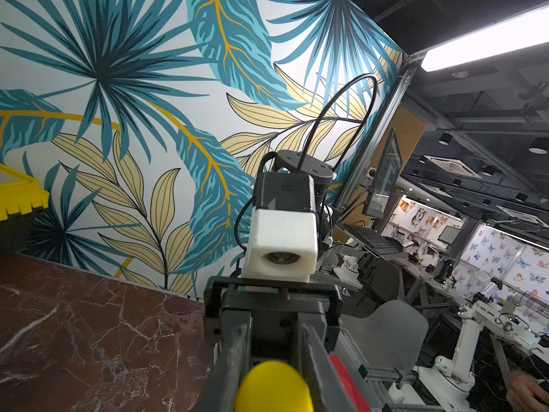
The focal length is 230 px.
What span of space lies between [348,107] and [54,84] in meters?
0.79

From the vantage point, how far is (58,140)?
0.57 m

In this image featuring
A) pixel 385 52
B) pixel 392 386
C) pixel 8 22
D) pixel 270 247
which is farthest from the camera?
pixel 392 386

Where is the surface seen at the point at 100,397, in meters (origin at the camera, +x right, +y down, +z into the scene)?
(-0.306, 0.315, 0.401)

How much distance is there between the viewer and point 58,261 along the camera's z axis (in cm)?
66.3

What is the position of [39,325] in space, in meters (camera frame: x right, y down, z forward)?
(-0.469, 0.223, 0.453)

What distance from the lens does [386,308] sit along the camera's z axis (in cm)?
124.3

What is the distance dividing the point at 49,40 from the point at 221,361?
0.78 metres

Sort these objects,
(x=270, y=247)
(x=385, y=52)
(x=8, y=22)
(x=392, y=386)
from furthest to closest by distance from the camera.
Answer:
(x=392, y=386) > (x=385, y=52) > (x=8, y=22) > (x=270, y=247)

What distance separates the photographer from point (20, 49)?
512mm

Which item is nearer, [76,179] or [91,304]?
[91,304]

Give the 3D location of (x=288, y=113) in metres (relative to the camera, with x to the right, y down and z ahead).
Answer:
(0.042, -0.260, 0.694)

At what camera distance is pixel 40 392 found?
371 millimetres

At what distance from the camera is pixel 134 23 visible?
54.5 centimetres

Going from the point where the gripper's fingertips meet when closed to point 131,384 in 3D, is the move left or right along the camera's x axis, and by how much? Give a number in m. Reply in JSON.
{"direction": "left", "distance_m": 0.275}

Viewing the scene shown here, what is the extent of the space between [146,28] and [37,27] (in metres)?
0.23

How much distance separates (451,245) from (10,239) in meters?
3.77

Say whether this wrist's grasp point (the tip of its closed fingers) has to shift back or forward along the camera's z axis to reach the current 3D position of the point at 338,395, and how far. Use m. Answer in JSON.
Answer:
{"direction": "back", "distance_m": 0.034}

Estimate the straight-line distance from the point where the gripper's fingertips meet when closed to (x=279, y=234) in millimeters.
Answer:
39

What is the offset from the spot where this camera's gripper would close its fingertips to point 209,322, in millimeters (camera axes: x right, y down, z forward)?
(-48, 31, 76)

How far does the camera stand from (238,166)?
0.70 m

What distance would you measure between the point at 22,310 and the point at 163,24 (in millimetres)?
668

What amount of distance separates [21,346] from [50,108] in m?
0.49

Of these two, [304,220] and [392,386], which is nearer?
[304,220]

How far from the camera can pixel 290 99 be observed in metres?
0.68

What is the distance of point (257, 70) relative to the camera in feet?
2.09

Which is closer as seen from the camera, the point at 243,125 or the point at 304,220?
the point at 304,220
